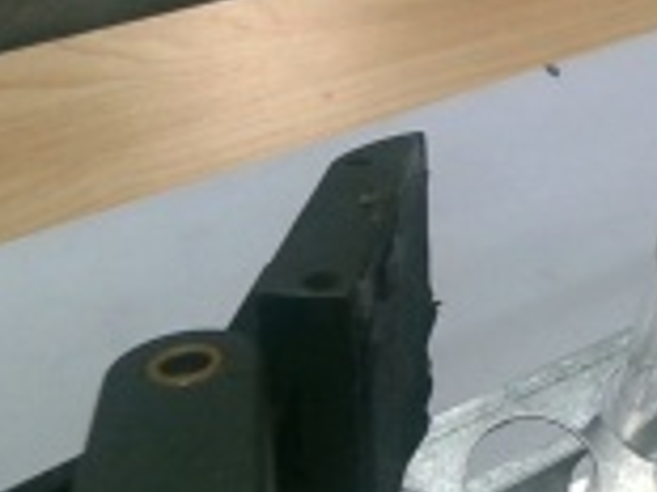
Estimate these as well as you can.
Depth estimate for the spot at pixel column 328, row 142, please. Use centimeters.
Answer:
roughly 27 cm
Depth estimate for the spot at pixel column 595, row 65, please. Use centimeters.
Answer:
roughly 29 cm
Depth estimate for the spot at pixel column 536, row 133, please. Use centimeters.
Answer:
roughly 27 cm
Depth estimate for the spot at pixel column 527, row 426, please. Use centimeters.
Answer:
roughly 13 cm
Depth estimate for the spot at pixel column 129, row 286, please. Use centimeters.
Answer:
roughly 25 cm
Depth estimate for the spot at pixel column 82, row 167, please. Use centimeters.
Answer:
roughly 30 cm
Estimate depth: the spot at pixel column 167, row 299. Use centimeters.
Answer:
roughly 24 cm
